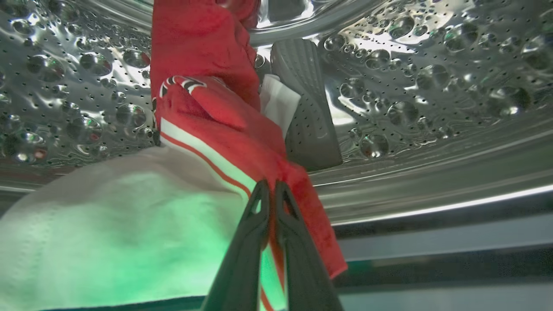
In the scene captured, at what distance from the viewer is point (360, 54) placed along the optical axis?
0.236 m

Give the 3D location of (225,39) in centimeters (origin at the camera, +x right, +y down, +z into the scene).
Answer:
(-5.3, -13.5, 21.9)

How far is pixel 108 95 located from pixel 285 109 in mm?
175

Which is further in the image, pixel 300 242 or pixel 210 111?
pixel 210 111

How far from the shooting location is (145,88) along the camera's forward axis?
22.0 centimetres

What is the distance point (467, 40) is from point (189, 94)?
0.844ft

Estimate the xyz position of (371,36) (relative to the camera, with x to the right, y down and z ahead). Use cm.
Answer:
(10.9, -14.6, 23.1)

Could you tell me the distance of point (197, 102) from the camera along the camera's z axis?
0.187 m

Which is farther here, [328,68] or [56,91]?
[328,68]

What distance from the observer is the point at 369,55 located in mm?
230

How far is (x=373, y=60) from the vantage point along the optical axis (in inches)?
8.92

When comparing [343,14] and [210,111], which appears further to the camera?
[343,14]

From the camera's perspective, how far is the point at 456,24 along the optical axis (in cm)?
18.4

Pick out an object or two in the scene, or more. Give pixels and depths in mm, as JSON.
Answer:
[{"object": "grey ribbed paddle", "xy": [306, 108], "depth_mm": 224}, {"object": "clothes", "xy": [203, 108], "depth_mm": 185}]

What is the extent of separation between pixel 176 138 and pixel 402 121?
21.4 cm

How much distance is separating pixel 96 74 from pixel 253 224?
0.739ft

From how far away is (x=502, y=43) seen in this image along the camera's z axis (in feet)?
0.539

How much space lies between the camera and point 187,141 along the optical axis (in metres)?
0.175
